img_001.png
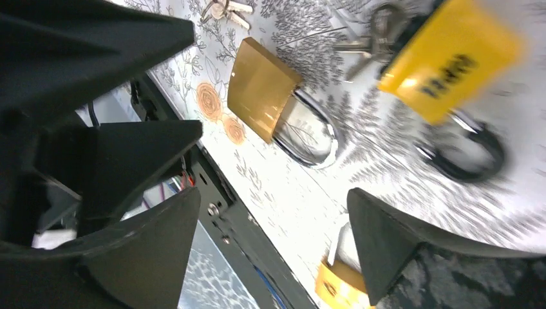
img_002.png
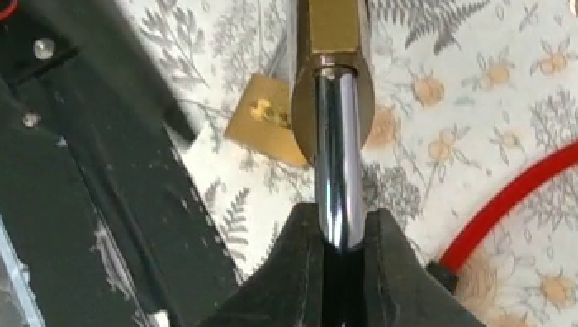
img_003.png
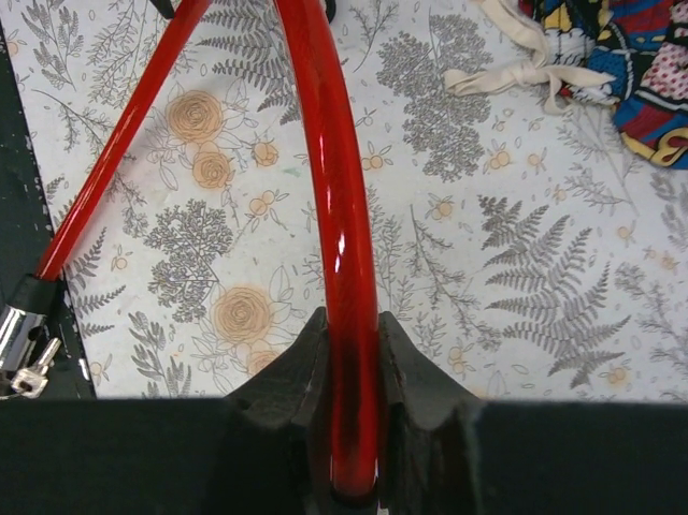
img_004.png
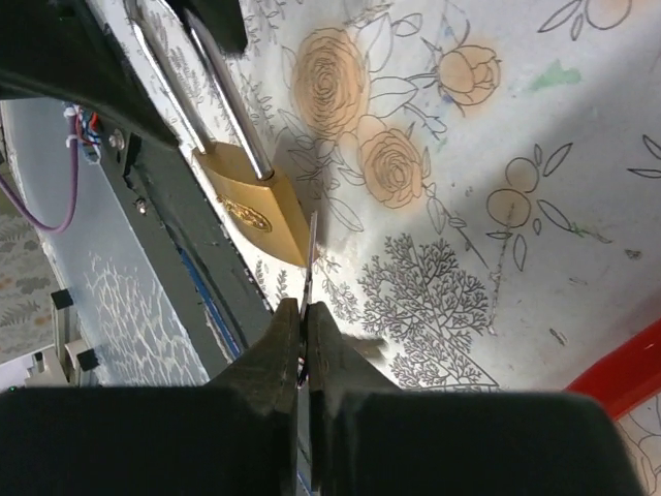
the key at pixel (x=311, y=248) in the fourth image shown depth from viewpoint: 179 mm.
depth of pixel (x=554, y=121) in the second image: 411 mm.
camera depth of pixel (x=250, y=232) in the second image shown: 439 mm.
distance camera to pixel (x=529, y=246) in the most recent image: 127 mm.
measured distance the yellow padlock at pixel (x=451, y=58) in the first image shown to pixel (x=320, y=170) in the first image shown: 122 mm.
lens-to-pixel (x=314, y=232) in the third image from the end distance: 123 mm.
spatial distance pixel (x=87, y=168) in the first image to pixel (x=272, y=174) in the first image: 142 mm.
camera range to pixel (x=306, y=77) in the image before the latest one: 130 mm.
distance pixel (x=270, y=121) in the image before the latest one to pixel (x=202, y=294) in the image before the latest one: 133 mm.
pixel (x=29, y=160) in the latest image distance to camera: 622 mm.
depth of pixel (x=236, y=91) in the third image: 341 mm.
